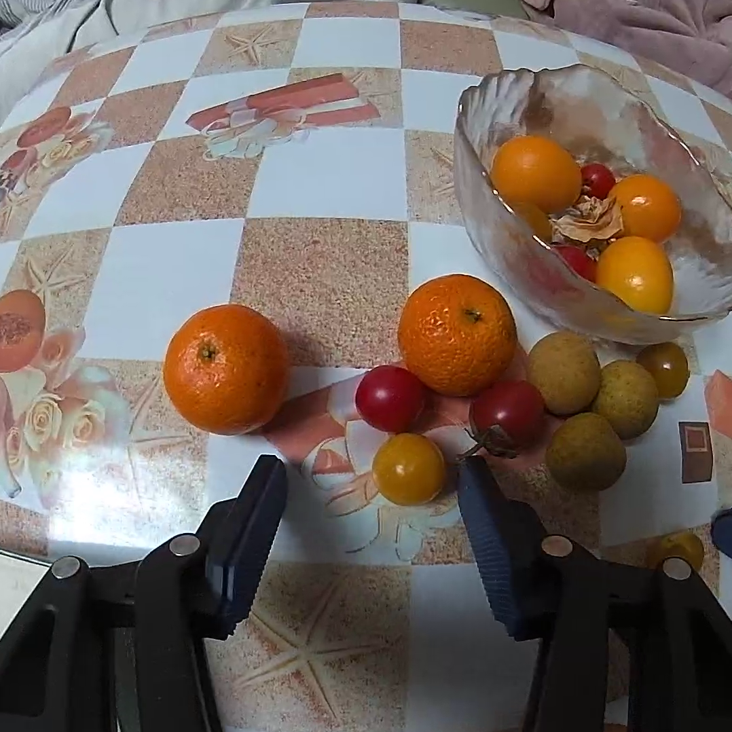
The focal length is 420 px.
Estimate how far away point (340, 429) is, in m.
0.13
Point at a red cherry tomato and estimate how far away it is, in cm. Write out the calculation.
Pixel: (392, 396)
Endpoints: (362, 379), (417, 416)
Span in pixels = √((417 - 362)² + (416 - 379)²) = 66 px
Actual span ≈ 2.0 cm
Distance from the camera = focal length · actual span / span in pixels = 420 · 2.0 / 66 = 12.7 cm
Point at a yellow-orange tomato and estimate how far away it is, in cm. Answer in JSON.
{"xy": [633, 267], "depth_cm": 12.2}
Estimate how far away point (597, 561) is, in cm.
6.8
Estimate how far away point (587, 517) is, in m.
0.12
